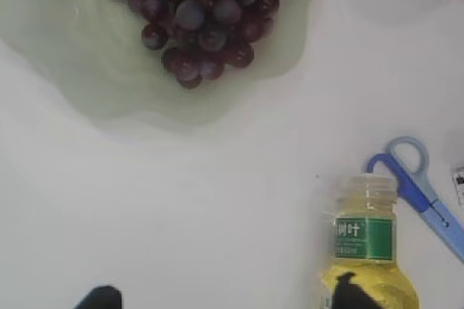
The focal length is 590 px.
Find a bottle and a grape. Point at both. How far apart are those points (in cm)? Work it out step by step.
Bottle: at (365, 218), depth ≈ 39.4 cm
Grape: at (190, 16), depth ≈ 37.4 cm
Difference in the image plane ≈ 17.5 cm
Depth difference = 39.4 − 37.4 = 2.0 cm
Total distance = √(difference in the image plane² + depth difference²) = √(17.5² + 2.0²) = 17.6 cm
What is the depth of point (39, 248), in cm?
42.3
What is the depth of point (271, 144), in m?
0.45
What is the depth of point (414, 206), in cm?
44.7
